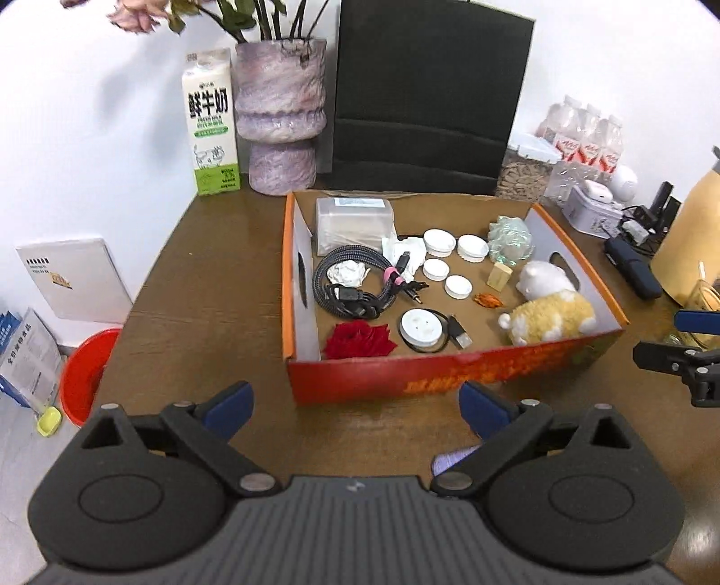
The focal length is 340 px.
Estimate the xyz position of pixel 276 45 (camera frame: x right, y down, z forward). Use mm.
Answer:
(-97, -306, 307)

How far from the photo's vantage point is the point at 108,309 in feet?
2.633

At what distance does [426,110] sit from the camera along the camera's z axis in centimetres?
39.0

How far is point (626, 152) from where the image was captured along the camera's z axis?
0.487m

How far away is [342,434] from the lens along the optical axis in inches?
9.62

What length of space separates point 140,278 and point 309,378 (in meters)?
0.738

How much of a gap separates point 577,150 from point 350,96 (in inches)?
16.37

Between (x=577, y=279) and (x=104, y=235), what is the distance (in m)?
0.919

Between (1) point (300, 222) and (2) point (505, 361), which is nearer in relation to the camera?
(2) point (505, 361)

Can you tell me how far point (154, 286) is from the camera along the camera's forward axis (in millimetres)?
336

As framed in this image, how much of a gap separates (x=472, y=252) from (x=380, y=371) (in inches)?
9.14

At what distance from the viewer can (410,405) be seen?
0.264 metres

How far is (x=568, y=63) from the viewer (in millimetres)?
384

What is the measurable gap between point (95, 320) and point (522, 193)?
3.902 feet

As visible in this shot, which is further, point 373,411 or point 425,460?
point 373,411

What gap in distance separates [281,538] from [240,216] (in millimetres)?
449

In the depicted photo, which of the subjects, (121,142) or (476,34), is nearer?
(476,34)

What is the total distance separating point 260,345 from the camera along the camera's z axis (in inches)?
11.66

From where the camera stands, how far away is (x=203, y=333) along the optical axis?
0.300 m

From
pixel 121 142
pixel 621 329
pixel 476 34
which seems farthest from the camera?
pixel 121 142

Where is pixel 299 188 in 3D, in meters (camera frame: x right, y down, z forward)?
(-0.088, -0.168, 0.478)

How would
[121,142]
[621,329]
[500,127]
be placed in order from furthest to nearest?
[121,142] → [500,127] → [621,329]

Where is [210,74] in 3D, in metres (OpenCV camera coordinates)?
(-0.200, -0.308, 0.348)
